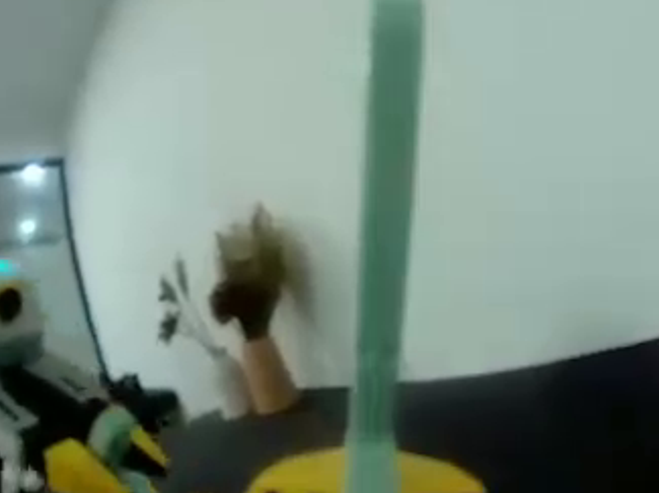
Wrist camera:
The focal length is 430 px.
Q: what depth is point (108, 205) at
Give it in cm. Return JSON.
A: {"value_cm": 171.6}
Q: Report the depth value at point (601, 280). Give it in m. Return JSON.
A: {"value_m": 0.433}
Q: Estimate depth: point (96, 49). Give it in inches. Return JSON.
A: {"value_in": 66.6}
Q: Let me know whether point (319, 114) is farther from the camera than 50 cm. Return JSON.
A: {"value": true}
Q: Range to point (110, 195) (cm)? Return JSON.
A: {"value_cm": 167.6}
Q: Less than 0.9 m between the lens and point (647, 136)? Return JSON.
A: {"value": true}
